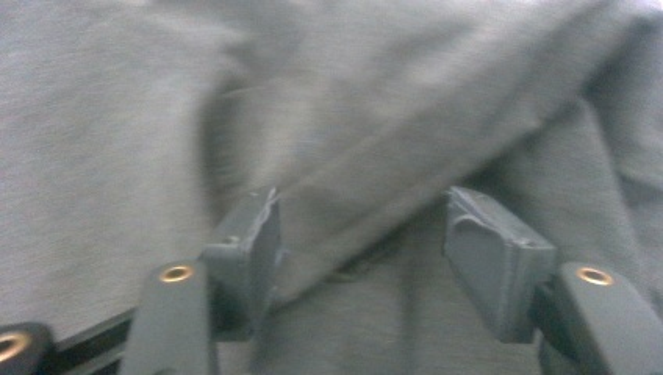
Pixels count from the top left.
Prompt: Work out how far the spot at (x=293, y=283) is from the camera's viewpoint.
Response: 14.3 centimeters

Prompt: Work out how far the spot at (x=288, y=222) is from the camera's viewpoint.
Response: 14.1 centimeters

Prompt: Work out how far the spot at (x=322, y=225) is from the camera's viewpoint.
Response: 14.6 centimeters

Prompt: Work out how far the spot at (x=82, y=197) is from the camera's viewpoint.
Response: 18.4 centimeters

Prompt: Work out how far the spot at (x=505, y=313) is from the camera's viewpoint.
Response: 7.4 centimeters

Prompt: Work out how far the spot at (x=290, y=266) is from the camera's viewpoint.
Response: 14.4 centimeters

